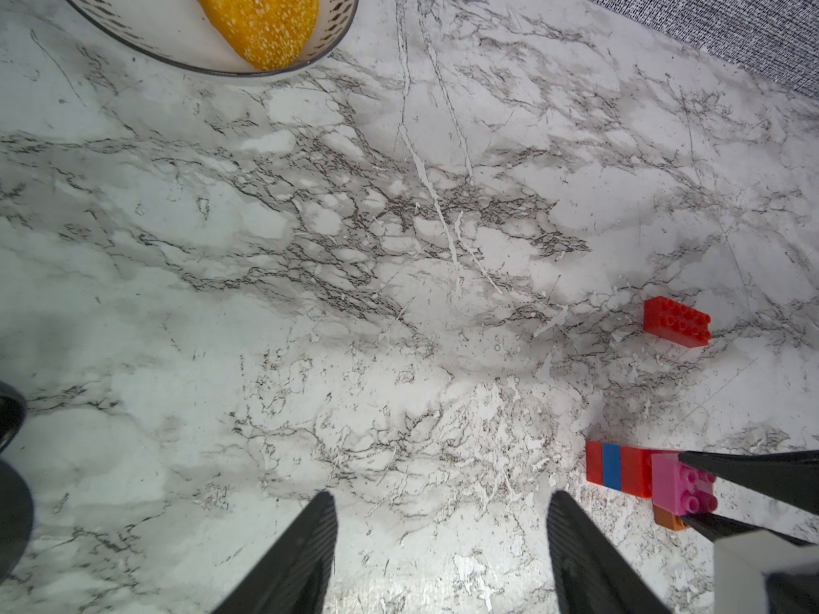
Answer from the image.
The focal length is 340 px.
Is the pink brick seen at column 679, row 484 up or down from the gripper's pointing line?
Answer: Down.
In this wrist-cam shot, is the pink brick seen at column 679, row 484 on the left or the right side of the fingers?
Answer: Right.
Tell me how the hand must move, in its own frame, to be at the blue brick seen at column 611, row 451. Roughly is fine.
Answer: Right by 0.14 m, down by 0.12 m, forward by 0.13 m.
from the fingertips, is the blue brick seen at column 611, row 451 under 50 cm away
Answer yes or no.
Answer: Yes.
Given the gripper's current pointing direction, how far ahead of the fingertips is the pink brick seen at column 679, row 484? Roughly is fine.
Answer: 0.08 m.
